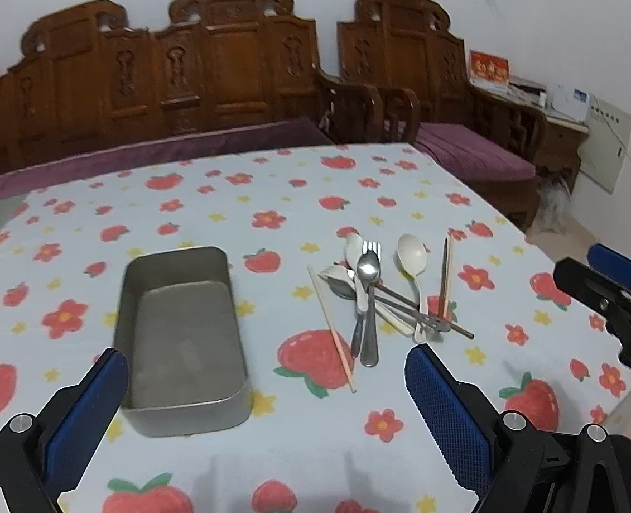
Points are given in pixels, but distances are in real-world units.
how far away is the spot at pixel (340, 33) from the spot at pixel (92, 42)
42.2 inches
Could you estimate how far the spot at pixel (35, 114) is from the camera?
40.2 inches
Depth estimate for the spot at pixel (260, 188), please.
25.1 inches
